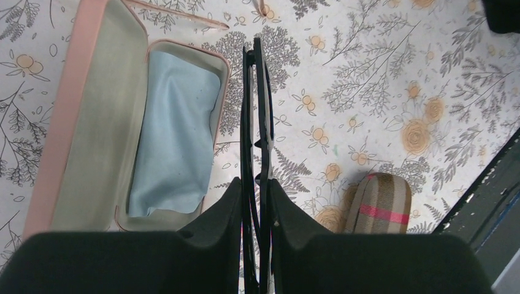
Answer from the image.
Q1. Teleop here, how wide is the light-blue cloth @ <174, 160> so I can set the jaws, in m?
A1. Roughly 0.061 m.

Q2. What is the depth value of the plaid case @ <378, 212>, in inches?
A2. I'd estimate 10.0 in.

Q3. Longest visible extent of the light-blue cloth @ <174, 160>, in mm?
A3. Roughly 127 mm.

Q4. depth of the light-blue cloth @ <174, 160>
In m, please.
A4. Close to 0.232 m.

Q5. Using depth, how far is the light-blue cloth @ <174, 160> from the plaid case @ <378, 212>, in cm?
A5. Straight line: 19.8 cm.

